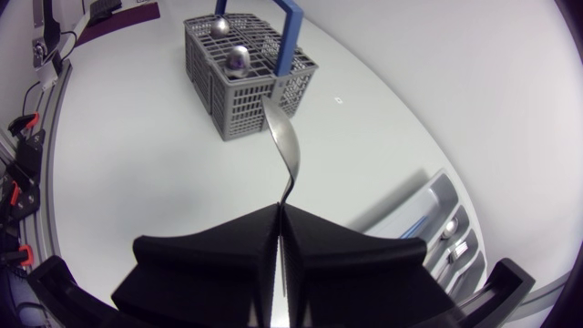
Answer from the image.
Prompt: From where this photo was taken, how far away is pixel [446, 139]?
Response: About 48.4 cm from the camera.

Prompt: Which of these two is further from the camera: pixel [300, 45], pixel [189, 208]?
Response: That would be pixel [300, 45].

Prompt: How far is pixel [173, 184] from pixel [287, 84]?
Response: They're about 21.0 cm apart.

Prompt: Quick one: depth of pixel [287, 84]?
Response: 27.3 cm from the camera.

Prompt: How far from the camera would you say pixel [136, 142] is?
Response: About 27.2 cm from the camera.

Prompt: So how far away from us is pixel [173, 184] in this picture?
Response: Somewhere near 25.8 cm.

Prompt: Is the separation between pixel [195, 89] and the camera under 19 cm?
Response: no

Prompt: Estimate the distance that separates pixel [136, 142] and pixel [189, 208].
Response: Somewhere around 14.6 cm.

